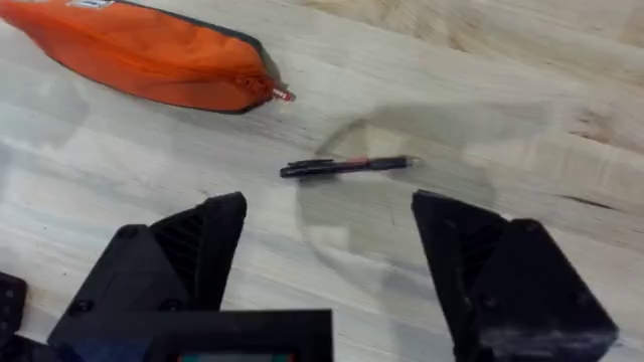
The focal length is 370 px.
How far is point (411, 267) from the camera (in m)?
0.383
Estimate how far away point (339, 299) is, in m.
0.395
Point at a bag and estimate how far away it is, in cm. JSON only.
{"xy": [142, 54], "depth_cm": 29.7}
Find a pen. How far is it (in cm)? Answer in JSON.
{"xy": [347, 166], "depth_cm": 36.8}
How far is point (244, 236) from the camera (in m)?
0.397
